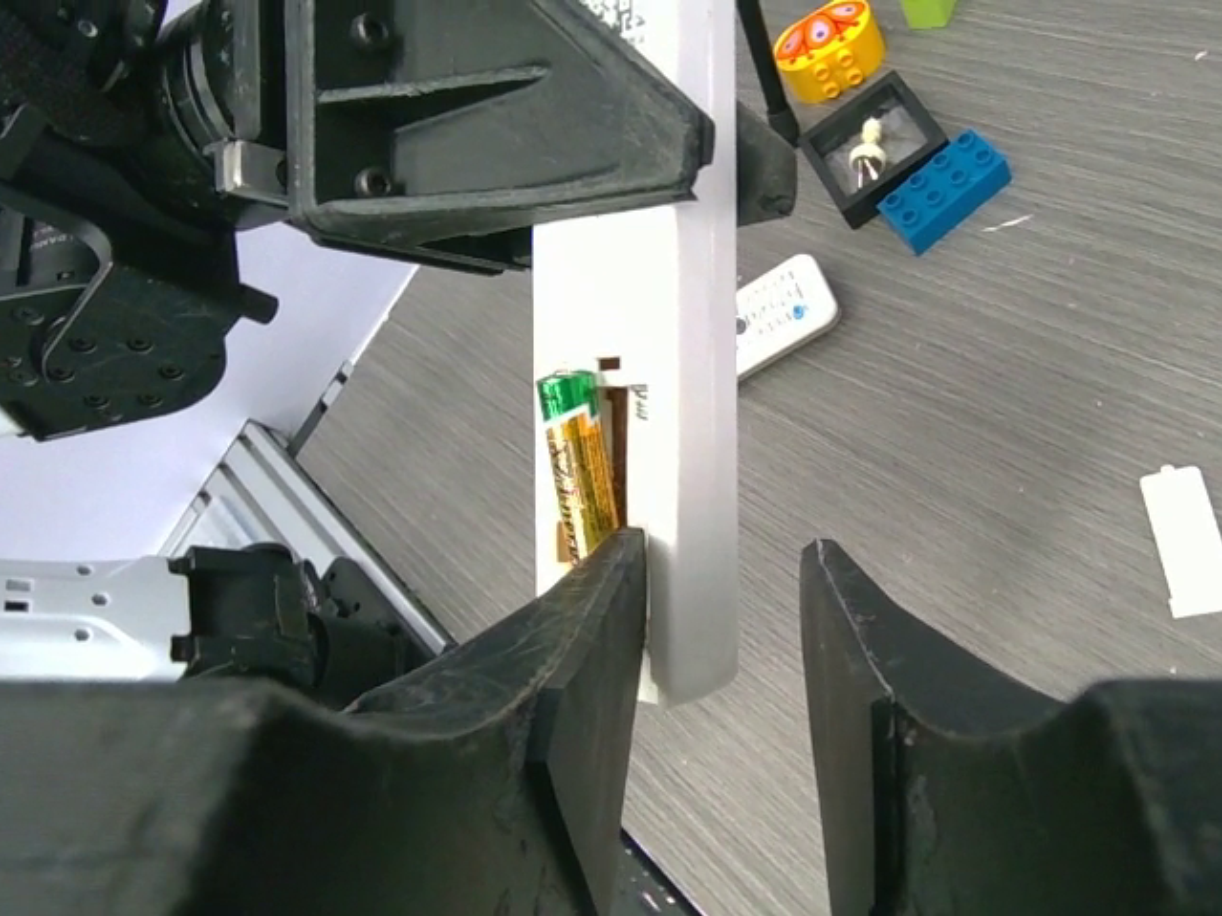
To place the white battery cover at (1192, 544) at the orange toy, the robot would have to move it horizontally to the left in the image.
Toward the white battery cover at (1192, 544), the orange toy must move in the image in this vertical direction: down.
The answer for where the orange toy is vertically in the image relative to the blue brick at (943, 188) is up.
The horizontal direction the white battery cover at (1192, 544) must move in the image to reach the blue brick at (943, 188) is left.
